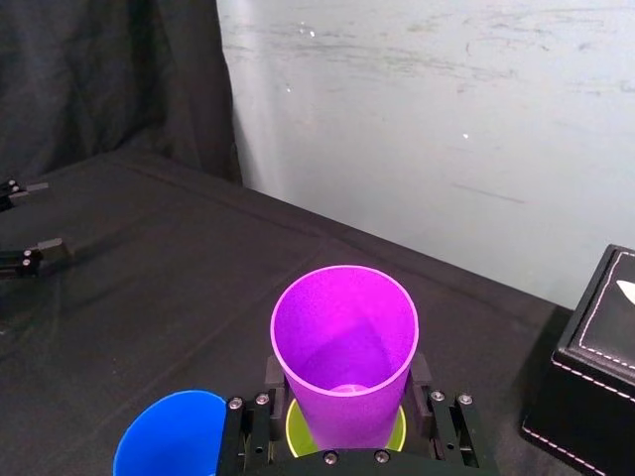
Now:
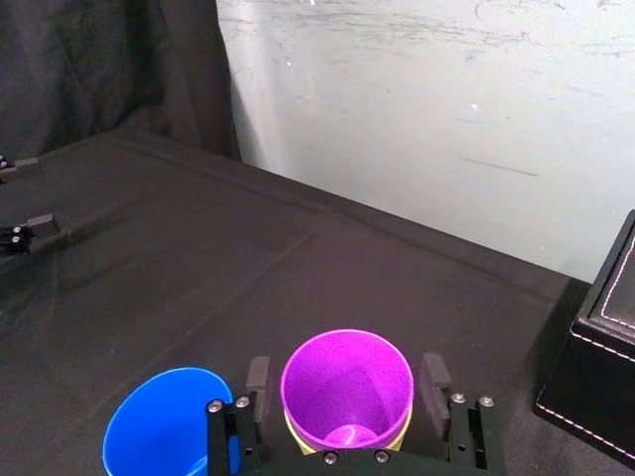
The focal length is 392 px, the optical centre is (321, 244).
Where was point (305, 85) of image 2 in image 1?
[303, 111]
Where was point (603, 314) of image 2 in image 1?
[581, 345]
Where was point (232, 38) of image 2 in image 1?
[234, 64]
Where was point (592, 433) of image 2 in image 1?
[575, 457]
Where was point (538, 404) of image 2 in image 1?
[524, 427]
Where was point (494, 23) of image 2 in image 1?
[484, 60]
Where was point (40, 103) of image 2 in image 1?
[46, 125]
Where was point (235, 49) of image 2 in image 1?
[236, 74]
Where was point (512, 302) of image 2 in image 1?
[500, 328]
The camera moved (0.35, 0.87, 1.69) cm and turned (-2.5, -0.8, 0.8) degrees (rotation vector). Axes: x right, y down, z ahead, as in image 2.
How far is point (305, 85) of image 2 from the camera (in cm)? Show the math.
Match in image 1: (303, 111)
Lens distortion: small
Without the rotation = (303, 111) rotated by (2.5, 0.8, -0.8) degrees = (306, 92)
Disparity in y = 92 - 85 = 7 px, too small to triangulate
Depth ~ 80.2 cm
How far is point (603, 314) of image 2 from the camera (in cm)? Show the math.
Match in image 1: (581, 345)
Lens distortion: small
Without the rotation = (581, 345) rotated by (2.5, 0.8, -0.8) degrees = (588, 324)
Disparity in x = 588 - 603 = -15 px
Pixels from centre = 588 - 321 = 267 px
Depth = (focal length * move right - pixels from centre * move ahead) / disparity = (392 * 0.35 - 267 * 1.69) / (-15) = (137.2 - 451.23) / (-15) = -314.03 / (-15) = 20.9 cm
